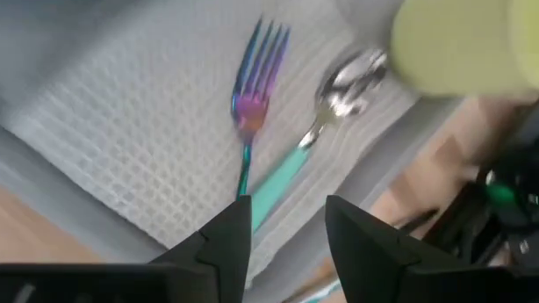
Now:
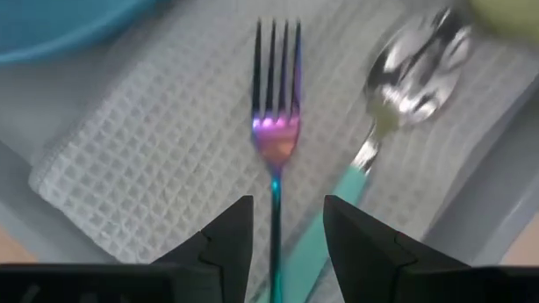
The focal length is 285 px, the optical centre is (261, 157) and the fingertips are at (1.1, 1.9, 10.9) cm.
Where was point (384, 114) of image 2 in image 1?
[325, 113]
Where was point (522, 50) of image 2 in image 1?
[407, 92]
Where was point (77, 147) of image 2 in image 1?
[69, 91]
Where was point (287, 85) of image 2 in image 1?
[265, 76]
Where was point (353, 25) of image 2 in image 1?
[319, 40]
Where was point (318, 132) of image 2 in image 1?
[280, 116]
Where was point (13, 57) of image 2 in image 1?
out of view
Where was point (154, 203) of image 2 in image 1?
[140, 152]
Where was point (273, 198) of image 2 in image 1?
[242, 161]
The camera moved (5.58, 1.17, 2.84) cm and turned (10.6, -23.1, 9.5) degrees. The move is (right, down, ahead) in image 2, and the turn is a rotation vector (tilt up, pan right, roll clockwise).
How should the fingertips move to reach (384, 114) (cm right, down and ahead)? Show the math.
In image 1: (325, 113)
Lens distortion: small
Without the rotation = (325, 113) rotated by (-10.6, 23.1, -9.5) degrees = (458, 141)
Disparity in x = 458 - 384 = 74 px
Pixels from centre = 458 - 261 = 197 px
Depth = (focal length * move right - pixels from centre * move ahead) / disparity = (285 * 5.58 - 197 * 2.84) / 74 = (1590.3 - 559.48) / 74 = 1030.82 / 74 = 13.9 cm
Right of the camera = (x - centre x) * depth / focal length = (384 - 261) * 13.9 / 285 = 6.0 cm
Down from the camera = (y - centre y) * depth / focal length = (114 - 157) * 13.9 / 285 = -2.1 cm
Offset = (right, down, depth) - fingertips = (6.0, -2.1, 13.9) - (1.1, 1.9, 10.9) = (4.9, -4.0, 3.0) cm
Between the fingers? no
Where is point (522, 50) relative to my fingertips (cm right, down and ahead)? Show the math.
In image 1: (407, 92)
Lens distortion: small
Without the rotation = (407, 92) rotated by (-10.6, 23.1, -9.5) degrees = (576, 91)
Disparity in x = 576 - 522 = 54 px
Pixels from centre = 576 - 261 = 315 px
Depth = (focal length * move right - pixels from centre * move ahead) / disparity = (285 * 5.58 - 315 * 2.84) / 54 = (1590.3 - 894.6) / 54 = 695.7 / 54 = 12.9 cm
Right of the camera: about 12.0 cm
Down from the camera: about -4.9 cm
Offset = (right, down, depth) - fingertips = (12.0, -4.9, 12.9) - (1.1, 1.9, 10.9) = (10.9, -6.8, 2.0) cm
Between the fingers? no
